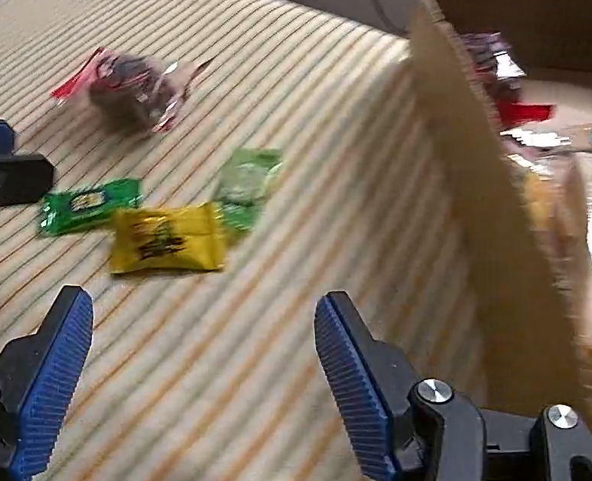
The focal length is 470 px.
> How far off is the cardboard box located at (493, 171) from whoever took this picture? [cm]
15.2 centimetres
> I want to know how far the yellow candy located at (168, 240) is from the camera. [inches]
7.1 inches
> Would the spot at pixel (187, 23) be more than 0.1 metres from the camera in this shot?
yes
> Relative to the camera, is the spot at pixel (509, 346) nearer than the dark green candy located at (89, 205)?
yes
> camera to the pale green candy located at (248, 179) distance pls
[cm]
20.5 centimetres
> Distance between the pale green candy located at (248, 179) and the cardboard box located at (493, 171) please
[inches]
4.1 inches
